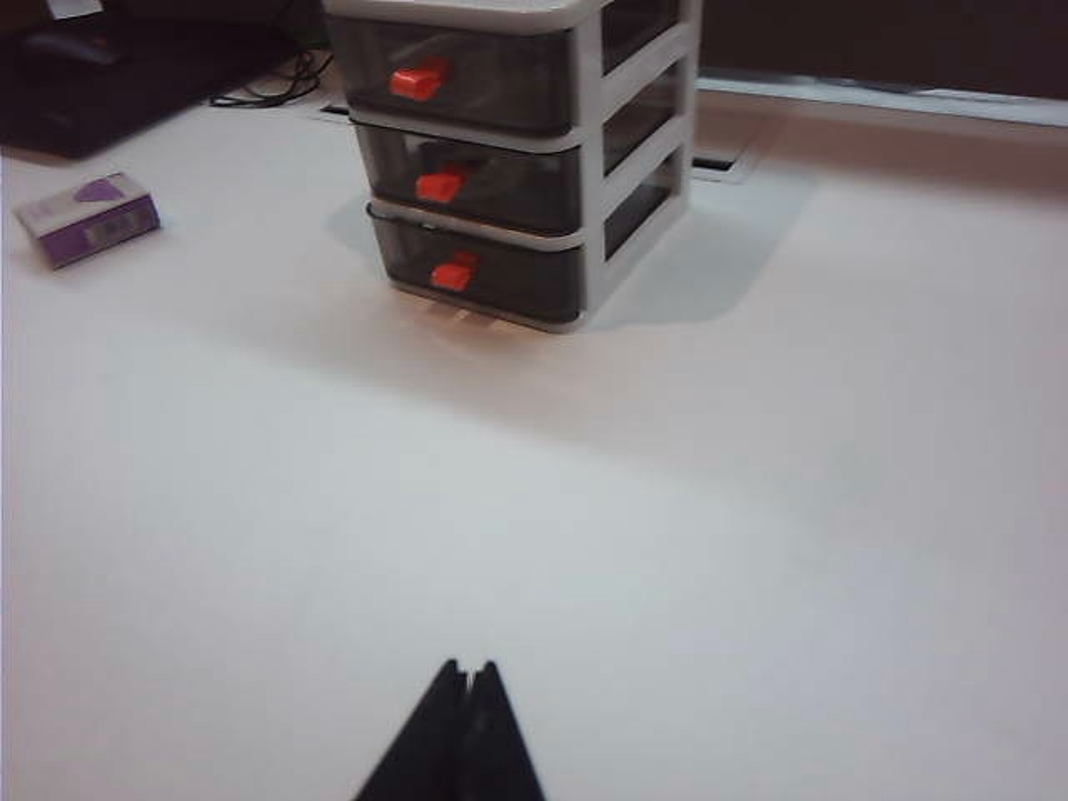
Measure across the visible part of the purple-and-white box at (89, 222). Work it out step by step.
Real size ≈ 4.6 cm
Edges: (76, 188), (101, 250)
Apparent size = √((101 - 76)² + (250 - 188)²) = 67 px
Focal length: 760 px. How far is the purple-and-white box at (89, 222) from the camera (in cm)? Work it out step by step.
Depth = focal length · real size / apparent size = 760 · 4.6 / 67 = 52.2 cm
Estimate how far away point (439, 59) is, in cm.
32.6
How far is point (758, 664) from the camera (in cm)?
25.3
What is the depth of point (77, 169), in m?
0.609
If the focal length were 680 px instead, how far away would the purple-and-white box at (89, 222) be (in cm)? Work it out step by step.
Depth = focal length · real size / apparent size = 680 · 4.6 / 67 = 46.7 cm
